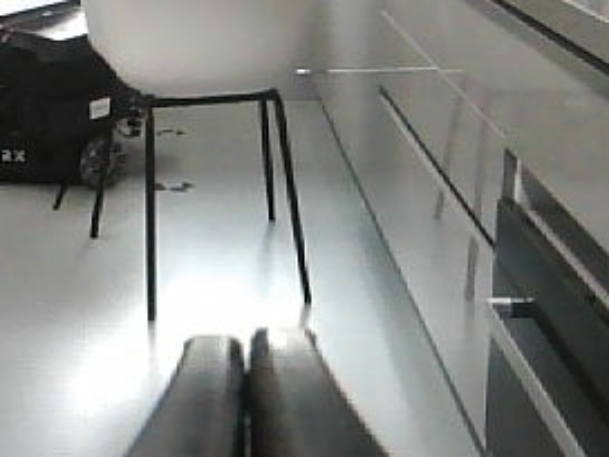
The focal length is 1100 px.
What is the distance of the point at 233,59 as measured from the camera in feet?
7.45

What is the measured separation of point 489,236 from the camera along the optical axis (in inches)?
59.32

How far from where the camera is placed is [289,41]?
2304 mm

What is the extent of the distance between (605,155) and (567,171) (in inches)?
4.28

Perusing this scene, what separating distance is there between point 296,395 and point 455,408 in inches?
69.50

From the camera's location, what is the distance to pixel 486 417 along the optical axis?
1.63 meters

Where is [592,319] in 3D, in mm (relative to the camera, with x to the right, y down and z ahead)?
(283, 88, 1130)

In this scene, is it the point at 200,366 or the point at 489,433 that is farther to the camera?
the point at 489,433

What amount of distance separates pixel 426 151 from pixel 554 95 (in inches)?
28.19

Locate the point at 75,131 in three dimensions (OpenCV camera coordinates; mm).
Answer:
(-642, -271, 3044)

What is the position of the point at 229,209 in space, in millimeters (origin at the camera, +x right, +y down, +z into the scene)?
(-200, -50, 2921)

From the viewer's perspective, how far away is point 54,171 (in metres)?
3.07

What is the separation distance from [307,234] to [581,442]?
1741 mm

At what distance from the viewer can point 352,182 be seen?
3.07 m

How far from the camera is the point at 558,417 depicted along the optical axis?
1.15 meters

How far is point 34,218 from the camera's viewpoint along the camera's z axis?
2848 mm

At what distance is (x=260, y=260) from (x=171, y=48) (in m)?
0.59

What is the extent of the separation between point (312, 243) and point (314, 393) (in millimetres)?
2623

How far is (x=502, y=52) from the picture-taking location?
1.35 m
